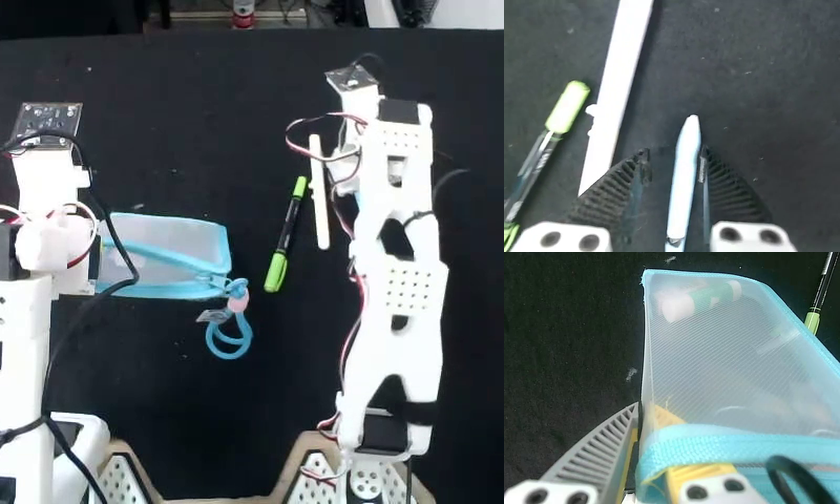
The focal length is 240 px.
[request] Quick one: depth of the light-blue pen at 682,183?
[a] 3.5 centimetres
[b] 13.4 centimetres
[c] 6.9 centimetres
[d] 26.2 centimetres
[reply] [b] 13.4 centimetres
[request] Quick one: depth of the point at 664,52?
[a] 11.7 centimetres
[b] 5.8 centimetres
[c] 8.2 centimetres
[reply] [a] 11.7 centimetres
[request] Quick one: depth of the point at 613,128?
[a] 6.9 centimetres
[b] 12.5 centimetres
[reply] [b] 12.5 centimetres
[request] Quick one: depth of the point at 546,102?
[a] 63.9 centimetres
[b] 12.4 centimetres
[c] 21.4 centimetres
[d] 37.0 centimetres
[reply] [b] 12.4 centimetres
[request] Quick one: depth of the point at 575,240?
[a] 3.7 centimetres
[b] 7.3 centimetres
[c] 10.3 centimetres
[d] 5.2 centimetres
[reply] [b] 7.3 centimetres
